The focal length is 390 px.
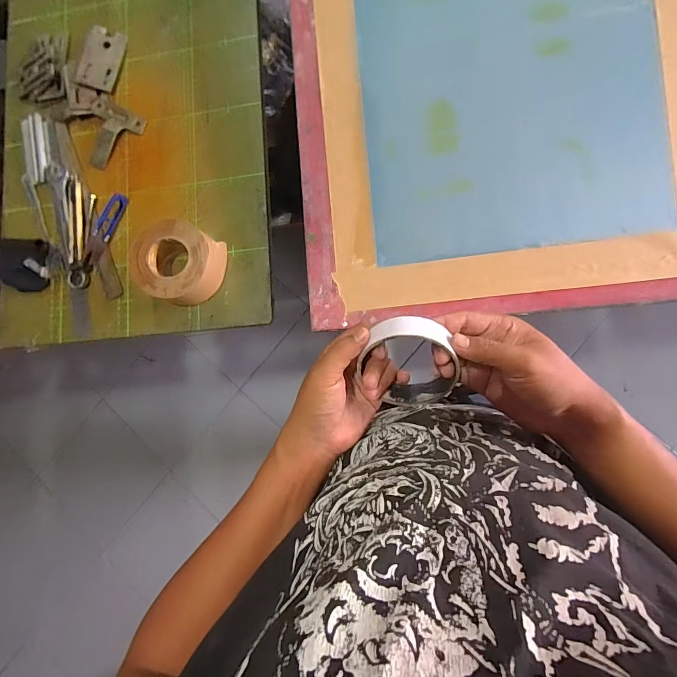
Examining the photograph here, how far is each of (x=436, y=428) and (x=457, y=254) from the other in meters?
0.214

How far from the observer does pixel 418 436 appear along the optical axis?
32.0 cm

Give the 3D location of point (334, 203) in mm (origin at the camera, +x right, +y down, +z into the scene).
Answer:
(-5, -160, 457)

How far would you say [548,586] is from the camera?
0.680 feet

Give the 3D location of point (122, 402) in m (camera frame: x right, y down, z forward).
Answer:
(-0.859, 0.256, 1.534)

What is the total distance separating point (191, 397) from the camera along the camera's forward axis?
1.500m

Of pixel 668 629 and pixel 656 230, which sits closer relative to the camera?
pixel 668 629

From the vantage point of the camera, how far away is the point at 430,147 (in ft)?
1.458

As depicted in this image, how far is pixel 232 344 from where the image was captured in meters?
1.431

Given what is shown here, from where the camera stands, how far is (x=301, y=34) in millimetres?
469

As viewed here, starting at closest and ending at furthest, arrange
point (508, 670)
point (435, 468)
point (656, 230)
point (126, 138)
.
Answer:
point (508, 670) → point (435, 468) → point (656, 230) → point (126, 138)

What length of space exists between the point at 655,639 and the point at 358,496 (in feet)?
0.566

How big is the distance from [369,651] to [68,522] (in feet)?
5.999

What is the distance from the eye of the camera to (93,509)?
60.85 inches

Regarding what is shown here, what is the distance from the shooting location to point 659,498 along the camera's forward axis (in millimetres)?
281

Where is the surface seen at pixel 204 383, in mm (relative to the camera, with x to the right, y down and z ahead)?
(-515, 172, 1483)

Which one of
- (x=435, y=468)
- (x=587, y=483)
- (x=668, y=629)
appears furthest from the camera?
(x=587, y=483)

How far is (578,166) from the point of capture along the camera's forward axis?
418 mm

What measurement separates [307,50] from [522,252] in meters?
0.352

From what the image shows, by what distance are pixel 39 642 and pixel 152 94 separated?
1.922m

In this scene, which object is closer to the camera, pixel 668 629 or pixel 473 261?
pixel 668 629

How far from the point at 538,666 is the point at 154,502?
5.298 feet

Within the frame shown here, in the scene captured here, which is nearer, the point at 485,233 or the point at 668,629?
the point at 668,629
